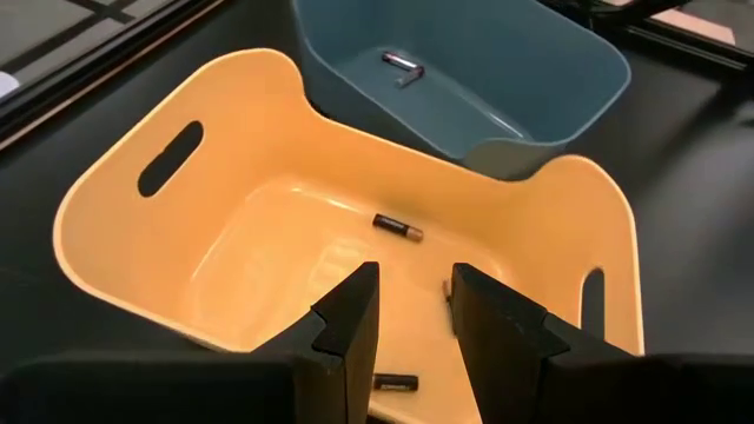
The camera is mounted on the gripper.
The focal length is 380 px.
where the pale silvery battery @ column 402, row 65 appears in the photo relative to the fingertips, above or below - above
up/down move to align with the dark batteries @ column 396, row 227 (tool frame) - down by 6.8 centimeters
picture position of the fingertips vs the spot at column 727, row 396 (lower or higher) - higher
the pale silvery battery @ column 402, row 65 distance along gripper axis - 40.6 centimeters
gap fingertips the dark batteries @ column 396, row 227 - 22.3 centimeters
